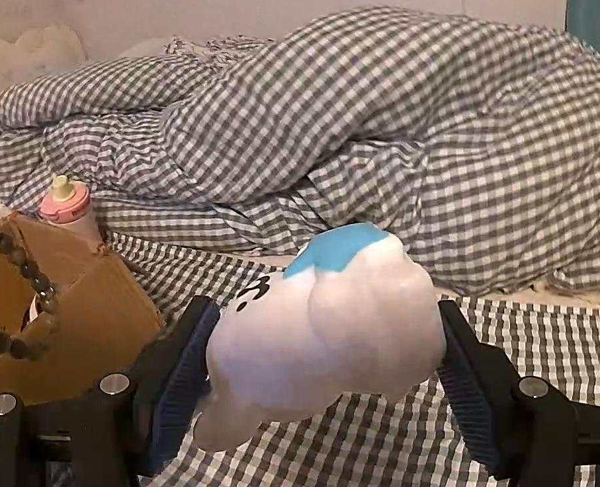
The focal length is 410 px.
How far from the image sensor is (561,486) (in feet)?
0.153

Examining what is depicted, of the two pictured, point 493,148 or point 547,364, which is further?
point 493,148

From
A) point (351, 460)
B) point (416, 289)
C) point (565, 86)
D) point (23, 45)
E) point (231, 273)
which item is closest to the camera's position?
point (416, 289)

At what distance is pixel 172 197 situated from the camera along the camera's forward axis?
2.016ft

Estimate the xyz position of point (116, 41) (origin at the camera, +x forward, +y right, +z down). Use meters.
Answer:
(1.513, -0.830, -0.860)

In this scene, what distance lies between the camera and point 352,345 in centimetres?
8.9

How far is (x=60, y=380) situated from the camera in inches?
12.49

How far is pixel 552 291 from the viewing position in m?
0.487

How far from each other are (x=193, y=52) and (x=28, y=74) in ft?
3.061

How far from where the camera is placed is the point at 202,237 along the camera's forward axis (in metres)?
0.630

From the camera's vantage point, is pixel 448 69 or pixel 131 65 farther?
pixel 131 65

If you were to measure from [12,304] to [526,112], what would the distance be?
29.59 inches

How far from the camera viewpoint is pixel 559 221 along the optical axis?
1.394 feet

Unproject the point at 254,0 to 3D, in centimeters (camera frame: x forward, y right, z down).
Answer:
(123.3, -17.1, -83.6)

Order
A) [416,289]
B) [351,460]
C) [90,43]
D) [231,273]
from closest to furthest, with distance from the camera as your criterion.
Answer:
[416,289] < [351,460] < [231,273] < [90,43]

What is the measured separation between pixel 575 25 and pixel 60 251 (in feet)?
4.638

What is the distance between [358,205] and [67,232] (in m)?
0.352

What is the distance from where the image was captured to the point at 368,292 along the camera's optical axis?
8.8cm

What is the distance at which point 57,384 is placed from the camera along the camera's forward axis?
1.029 ft

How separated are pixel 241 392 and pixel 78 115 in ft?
2.457

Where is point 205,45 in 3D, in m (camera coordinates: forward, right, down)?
(1.004, -0.267, -0.534)

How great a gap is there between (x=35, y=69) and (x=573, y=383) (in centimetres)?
193.0

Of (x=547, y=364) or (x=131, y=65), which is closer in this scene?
(x=547, y=364)
